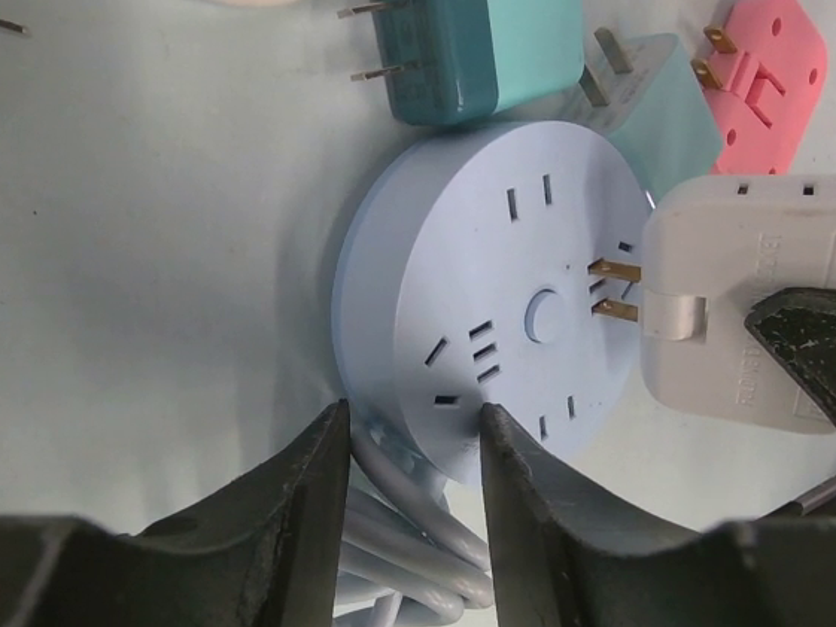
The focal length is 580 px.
Question: Would the white plug located at column 729, row 239 need a longer hook than the pink power strip located at column 762, row 78 to pull it in to the camera?
a) no
b) yes
Answer: a

Question: In a depth visualization where nearer surfaces are drawn brighter, which would appear brighter, the white plug located at column 729, row 239 or the pink power strip located at column 762, row 78?
a) the pink power strip
b) the white plug
Answer: b

Question: Measured horizontally, which side edge of the photo is a longer distance from the white plug located at column 729, row 239: right or left?
a) right
b) left
Answer: b

Question: Trimming one side off the image so that the white plug located at column 729, row 239 is cut out, which side goes, the right or left?
a) left
b) right
Answer: b

